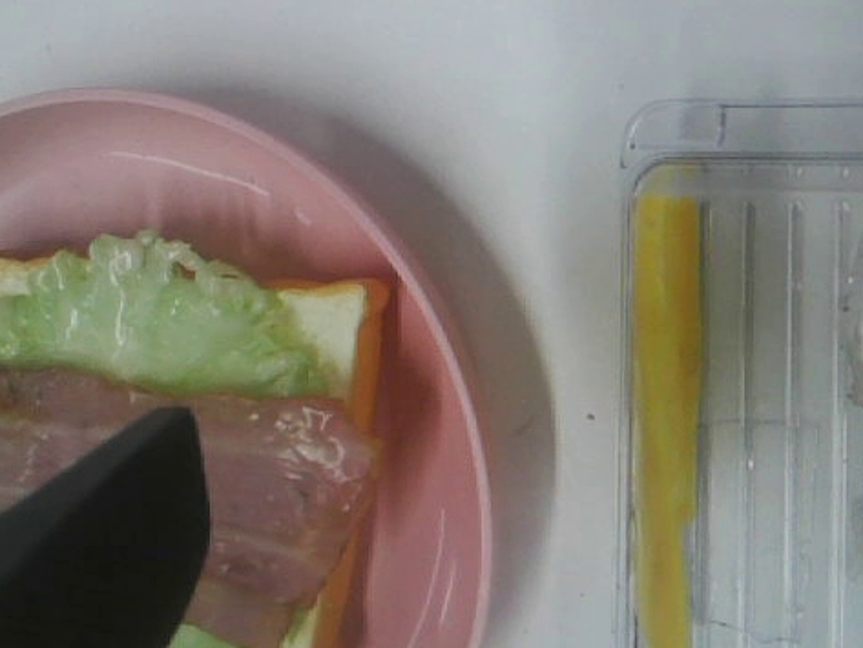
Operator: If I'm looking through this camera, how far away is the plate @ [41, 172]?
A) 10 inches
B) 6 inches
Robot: A)
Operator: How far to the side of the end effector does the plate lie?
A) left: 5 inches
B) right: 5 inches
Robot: A)
